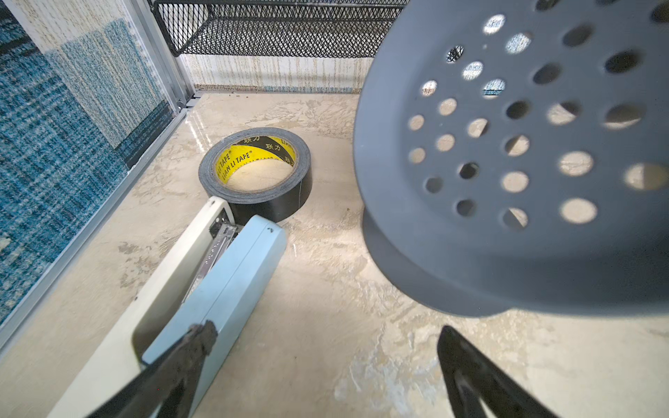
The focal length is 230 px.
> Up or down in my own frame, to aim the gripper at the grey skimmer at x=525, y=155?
Go up.
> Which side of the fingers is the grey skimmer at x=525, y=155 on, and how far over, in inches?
2.4 in to the right, more or less.
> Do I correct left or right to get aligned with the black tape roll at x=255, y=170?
Confirmed: left.
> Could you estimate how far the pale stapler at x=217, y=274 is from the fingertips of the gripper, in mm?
Approximately 88 mm.
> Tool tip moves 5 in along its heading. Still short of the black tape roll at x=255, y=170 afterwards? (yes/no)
yes
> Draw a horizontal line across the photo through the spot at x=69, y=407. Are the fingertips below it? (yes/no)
No.
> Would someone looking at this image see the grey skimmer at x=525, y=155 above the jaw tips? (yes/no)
Yes.
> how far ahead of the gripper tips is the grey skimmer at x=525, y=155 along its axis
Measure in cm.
Around 0.6 cm to go.
